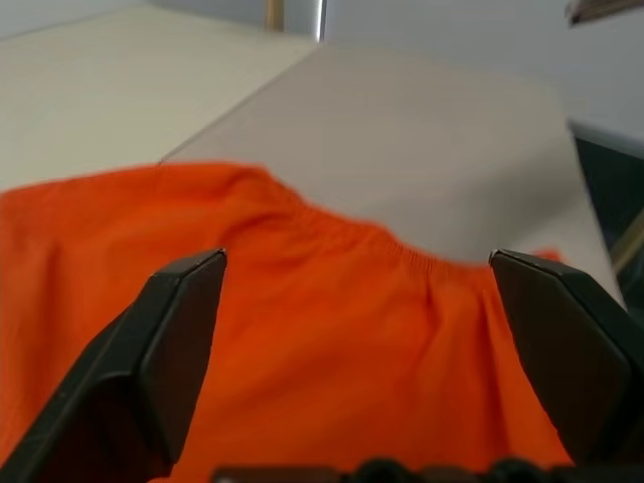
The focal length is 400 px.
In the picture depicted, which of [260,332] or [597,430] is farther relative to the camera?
[260,332]

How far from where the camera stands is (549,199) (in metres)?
0.353

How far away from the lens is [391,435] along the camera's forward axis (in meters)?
0.171

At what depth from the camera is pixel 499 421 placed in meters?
0.180

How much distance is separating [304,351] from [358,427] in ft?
0.142

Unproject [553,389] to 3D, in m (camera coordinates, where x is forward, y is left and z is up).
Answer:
(0.077, -0.046, -0.029)

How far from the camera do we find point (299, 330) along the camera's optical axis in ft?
0.674

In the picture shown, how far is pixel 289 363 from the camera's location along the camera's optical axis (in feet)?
0.625

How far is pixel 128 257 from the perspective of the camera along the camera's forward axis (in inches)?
9.42

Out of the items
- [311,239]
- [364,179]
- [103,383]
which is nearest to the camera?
[103,383]

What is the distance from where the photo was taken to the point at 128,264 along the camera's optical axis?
0.773ft

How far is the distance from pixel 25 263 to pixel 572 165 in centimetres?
47.5

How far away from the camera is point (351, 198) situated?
1.078 feet

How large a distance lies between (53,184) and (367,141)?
0.908ft

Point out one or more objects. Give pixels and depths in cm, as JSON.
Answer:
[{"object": "fabric", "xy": [301, 331], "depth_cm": 20.5}]

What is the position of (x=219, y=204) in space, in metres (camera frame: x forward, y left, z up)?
(0.272, 0.069, 0.025)

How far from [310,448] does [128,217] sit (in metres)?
0.187

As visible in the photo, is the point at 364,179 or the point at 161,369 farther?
the point at 364,179
